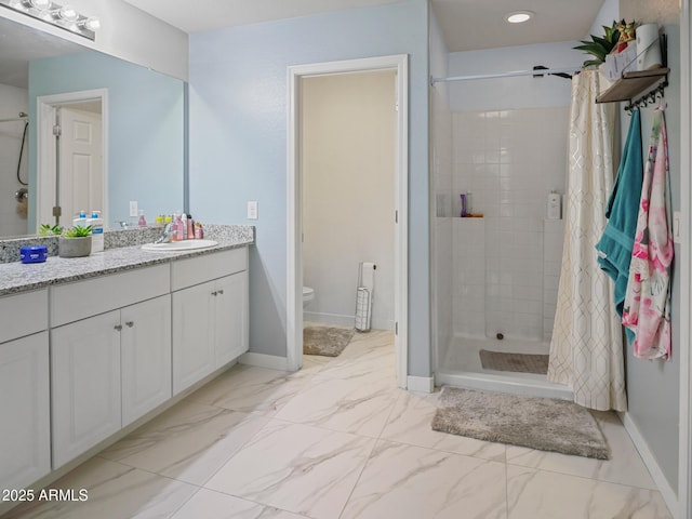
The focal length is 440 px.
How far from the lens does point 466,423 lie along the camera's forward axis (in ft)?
7.70

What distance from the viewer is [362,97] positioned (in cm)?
415

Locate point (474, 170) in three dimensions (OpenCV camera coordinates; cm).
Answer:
(111, -78, 386)

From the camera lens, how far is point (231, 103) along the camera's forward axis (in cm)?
314

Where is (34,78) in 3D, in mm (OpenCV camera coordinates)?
(-1616, -938, 2299)

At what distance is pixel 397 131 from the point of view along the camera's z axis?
110 inches

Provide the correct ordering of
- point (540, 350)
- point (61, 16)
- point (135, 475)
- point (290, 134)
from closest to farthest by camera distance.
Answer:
1. point (135, 475)
2. point (61, 16)
3. point (290, 134)
4. point (540, 350)

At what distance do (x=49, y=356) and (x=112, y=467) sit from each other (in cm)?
65

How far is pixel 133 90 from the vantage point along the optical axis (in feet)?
9.50

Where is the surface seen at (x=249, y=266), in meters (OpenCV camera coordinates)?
(-0.69, 0.05, 3.19)

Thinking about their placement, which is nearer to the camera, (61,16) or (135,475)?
(135,475)

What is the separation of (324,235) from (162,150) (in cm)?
175

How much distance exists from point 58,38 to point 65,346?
1.71 m

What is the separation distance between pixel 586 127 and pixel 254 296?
7.72 feet

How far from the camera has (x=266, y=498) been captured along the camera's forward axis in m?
1.77

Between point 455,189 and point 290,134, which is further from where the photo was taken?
point 455,189

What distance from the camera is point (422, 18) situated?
8.77 feet

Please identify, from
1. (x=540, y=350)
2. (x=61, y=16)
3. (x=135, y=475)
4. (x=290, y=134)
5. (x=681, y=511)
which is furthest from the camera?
(x=540, y=350)

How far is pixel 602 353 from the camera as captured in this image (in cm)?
241

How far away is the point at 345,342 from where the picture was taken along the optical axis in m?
3.79

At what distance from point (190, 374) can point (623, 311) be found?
226 cm

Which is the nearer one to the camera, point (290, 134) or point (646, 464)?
point (646, 464)

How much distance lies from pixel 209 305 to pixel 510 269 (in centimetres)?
253
